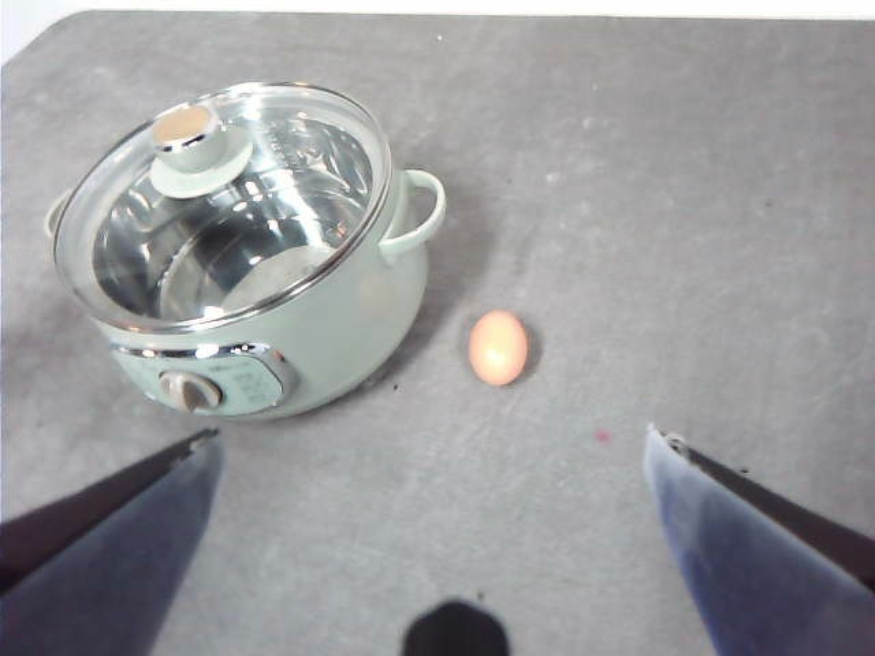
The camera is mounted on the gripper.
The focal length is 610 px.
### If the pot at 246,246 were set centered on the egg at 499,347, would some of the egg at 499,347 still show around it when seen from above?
no

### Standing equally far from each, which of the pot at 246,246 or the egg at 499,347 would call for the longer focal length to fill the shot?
the egg

